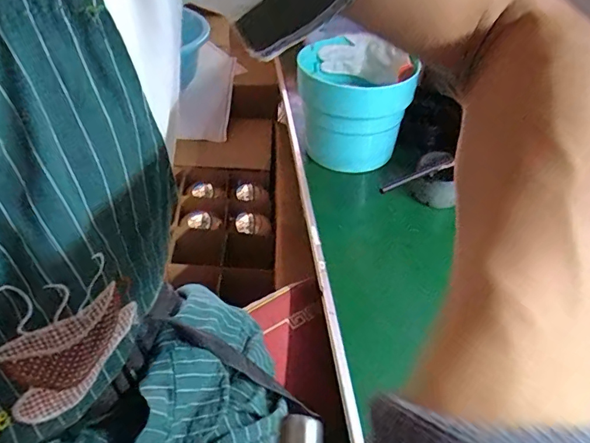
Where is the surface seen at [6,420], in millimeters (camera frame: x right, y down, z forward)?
(-151, 104, 241)

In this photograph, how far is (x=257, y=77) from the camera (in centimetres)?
125.1

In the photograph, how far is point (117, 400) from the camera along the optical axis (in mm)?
327

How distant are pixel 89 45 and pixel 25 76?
0.026 metres

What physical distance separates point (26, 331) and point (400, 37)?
0.270m

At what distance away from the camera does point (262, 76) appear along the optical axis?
1.235 meters

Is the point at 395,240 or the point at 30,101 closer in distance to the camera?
the point at 30,101

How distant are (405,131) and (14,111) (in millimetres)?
697

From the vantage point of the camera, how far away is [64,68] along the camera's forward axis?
17.2cm

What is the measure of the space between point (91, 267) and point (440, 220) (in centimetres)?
57.7

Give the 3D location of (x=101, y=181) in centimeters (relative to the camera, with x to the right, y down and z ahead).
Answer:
(-8.5, -1.8, 20.4)

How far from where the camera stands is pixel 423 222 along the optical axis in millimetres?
731

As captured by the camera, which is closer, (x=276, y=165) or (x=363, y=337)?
(x=363, y=337)

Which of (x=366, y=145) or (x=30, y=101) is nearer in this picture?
(x=30, y=101)

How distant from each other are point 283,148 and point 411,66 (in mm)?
453

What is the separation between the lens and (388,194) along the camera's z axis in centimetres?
78.3

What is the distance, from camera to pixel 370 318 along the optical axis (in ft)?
2.798

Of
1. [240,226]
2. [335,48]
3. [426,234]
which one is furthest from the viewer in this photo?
[240,226]

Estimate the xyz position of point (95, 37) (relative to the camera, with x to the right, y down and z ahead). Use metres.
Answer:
(-0.075, -0.069, 0.173)

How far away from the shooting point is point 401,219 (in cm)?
77.2

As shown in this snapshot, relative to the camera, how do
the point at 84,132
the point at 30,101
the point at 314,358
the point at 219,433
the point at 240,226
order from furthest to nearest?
the point at 240,226, the point at 314,358, the point at 219,433, the point at 84,132, the point at 30,101

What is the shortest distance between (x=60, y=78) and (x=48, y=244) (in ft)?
0.225

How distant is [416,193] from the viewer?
72.9 centimetres
